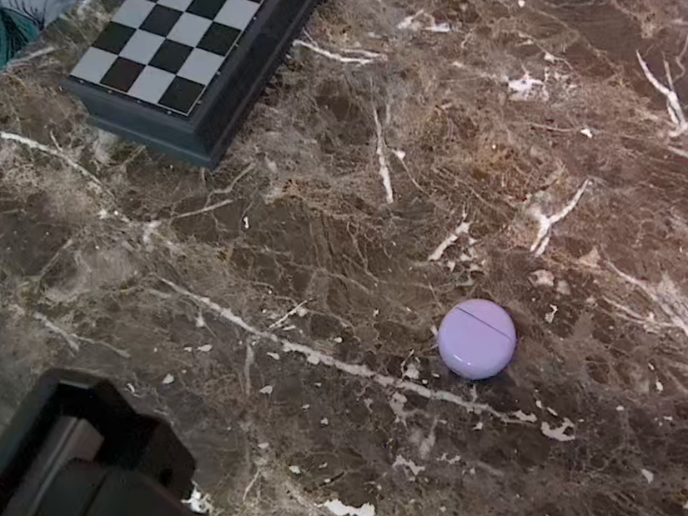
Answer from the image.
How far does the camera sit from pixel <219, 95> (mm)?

Pixel <219, 95> sits about 459 mm away.

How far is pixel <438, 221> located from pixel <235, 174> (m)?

approx 0.163 m

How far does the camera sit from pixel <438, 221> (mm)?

413 mm, roughly.

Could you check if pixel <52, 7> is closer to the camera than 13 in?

no

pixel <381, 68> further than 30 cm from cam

yes

